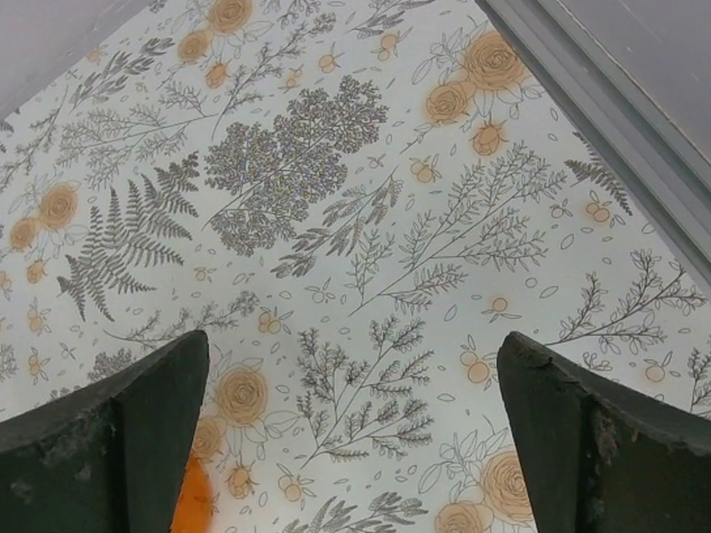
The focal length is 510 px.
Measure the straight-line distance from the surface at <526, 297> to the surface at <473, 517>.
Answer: 130 millimetres
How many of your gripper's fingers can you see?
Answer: Two fingers
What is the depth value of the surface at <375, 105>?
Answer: 361 millimetres
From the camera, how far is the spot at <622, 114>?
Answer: 310 millimetres
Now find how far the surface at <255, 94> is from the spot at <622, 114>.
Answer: 255 millimetres
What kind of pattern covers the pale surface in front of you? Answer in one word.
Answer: Floral
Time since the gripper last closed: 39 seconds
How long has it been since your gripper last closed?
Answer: 39 seconds
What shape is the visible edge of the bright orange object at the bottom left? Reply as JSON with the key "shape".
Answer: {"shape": "curved"}
